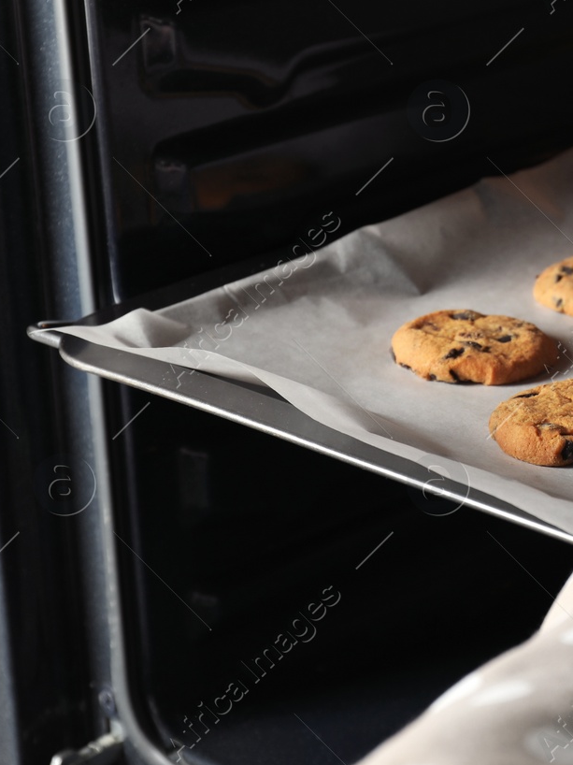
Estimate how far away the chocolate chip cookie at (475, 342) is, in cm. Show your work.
Edge pixels: (391, 342), (558, 352)
Physical size: about 6.0 cm
Size in pixels = sqrt((558 - 391)^2 + (352 - 342)^2) = 167 px
Focal length: about 3690 px
Depth = focal length * physical size / size in pixels = 3690 * 6.0 / 167 = 132.6 cm
